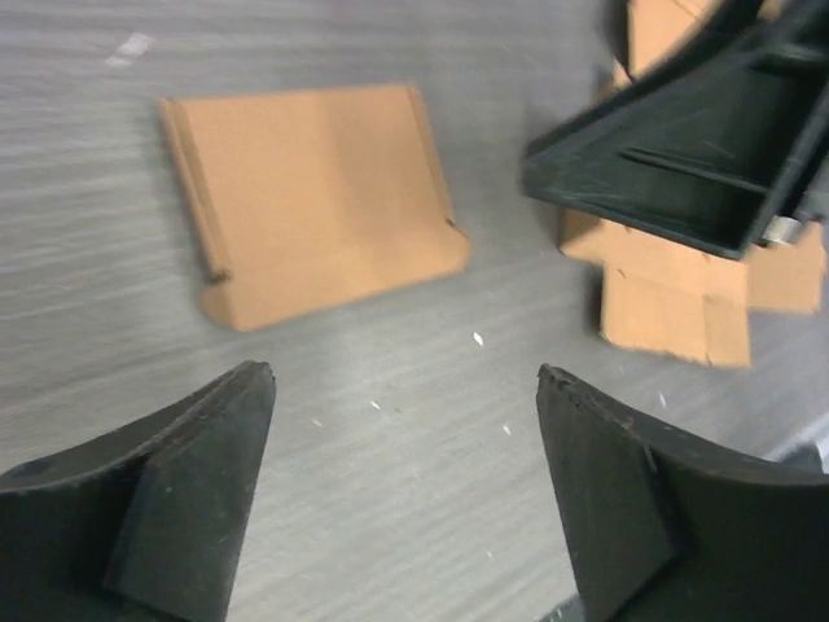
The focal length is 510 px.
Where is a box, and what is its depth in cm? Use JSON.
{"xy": [317, 197], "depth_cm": 24.8}
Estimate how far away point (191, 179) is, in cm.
22.4
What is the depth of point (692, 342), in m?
0.411
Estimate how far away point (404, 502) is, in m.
0.287
